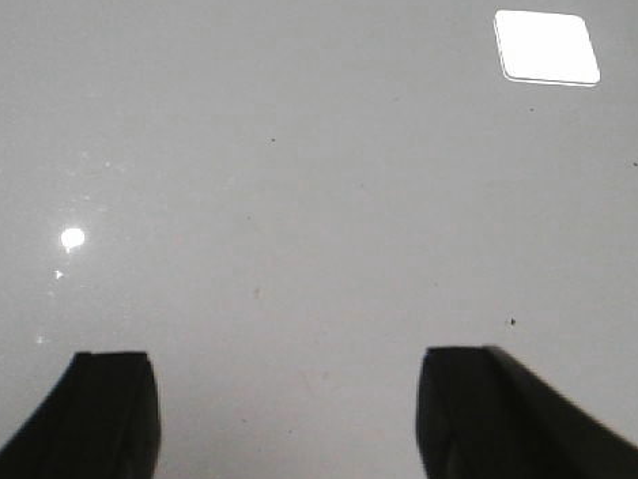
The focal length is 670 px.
How far off is pixel (x=189, y=392) from whoever took this picture? Measure in cm. Answer: Somewhere near 35.9 cm.
what depth is pixel (x=52, y=246) at
Measure in cm. Answer: Roughly 39.2 cm.
Ranking pixel (x=508, y=217) and pixel (x=219, y=313) by distance from the camera, which comes out farther? Answer: Pixel (x=508, y=217), it's more distant.
What's the distance from my viewpoint to pixel (x=563, y=218)? Measure in cm. Answer: It's 45.1 cm away.
Depth estimate for pixel (x=419, y=317), please. Measure in cm. Answer: Somewhere near 39.9 cm.
how far away is pixel (x=520, y=325) from the camera in this shot
Measure in cm. Answer: About 40.5 cm from the camera.
